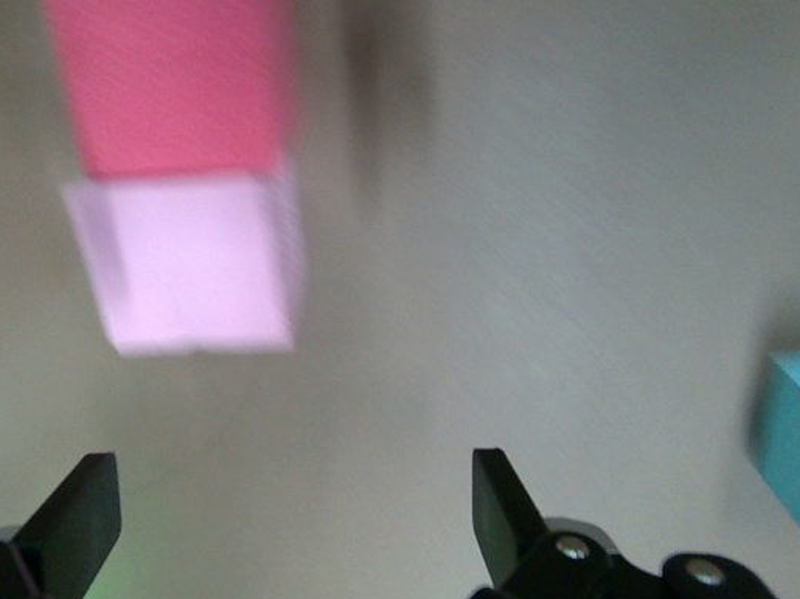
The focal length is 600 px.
Input: Which way, left or right, should the view swing so the shot moves off the light blue block at column 793, row 441 and onto the pink block at column 174, row 48?
Output: left
Input: Which direction word would mislead someone about where the pink block at column 174, row 48 is relative to the light blue block at column 793, row 441, right or left?
Output: right
Input: A scanner reads this picture one horizontal line at a time, beginning with the top line. Which of the pink block at column 174, row 48 or the light blue block at column 793, row 441 does it reach first?
Output: the pink block
